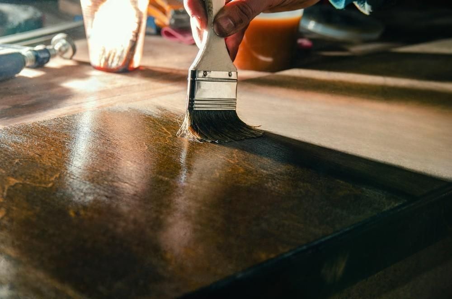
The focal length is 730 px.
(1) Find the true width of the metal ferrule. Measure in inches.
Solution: Approx. 1.9 inches
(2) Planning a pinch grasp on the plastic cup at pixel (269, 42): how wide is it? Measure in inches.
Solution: Approx. 3.2 inches
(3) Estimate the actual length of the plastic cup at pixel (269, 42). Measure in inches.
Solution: Approx. 4.5 inches
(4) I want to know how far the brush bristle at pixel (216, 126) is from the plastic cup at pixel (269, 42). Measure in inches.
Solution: Approx. 11.7 inches
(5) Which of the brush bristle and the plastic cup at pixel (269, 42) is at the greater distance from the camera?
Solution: The plastic cup
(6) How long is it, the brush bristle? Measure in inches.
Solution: Approx. 3.2 inches
